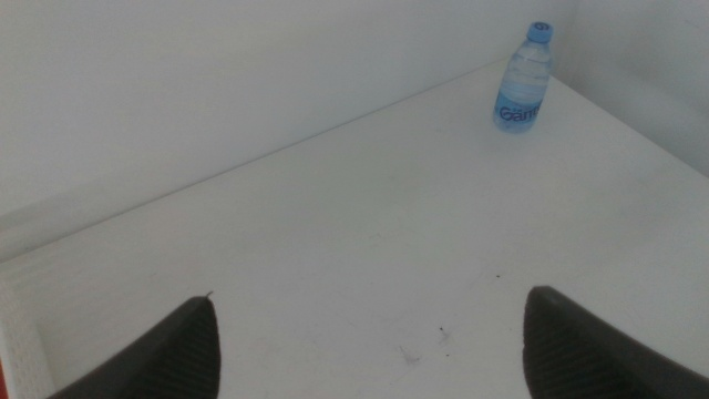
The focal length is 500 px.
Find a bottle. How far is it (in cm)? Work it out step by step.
Location: (523, 87)
Opposite edges: (509, 131), (543, 22)
Span in the image = sqrt((543 - 509)**2 + (131 - 22)**2) = 114 px
Physical span ~ 16.0 cm
Distance from the camera = focal length * physical span / span in the image = 500 * 16.0 / 114 = 70.2 cm
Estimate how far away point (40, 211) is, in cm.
58.9
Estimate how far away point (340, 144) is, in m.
0.744
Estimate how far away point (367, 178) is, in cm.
69.7
